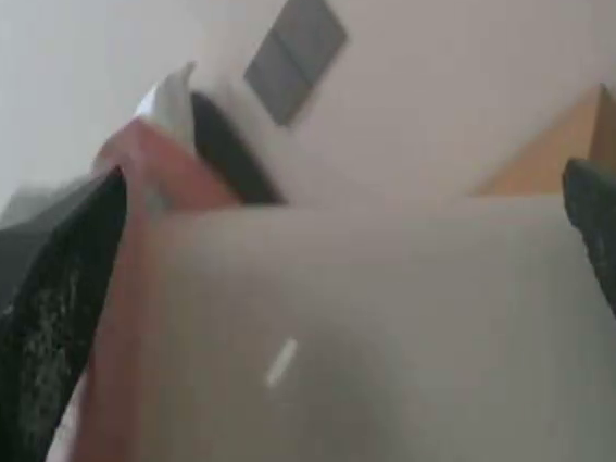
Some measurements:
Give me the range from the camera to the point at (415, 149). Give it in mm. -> About 751 mm.
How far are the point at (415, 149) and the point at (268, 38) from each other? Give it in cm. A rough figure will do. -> About 25 cm.
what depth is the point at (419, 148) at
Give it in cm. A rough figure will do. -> About 75 cm.
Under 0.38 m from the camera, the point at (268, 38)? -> No.
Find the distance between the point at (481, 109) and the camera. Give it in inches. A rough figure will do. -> About 27 in.
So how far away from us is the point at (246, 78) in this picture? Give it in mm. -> About 837 mm.
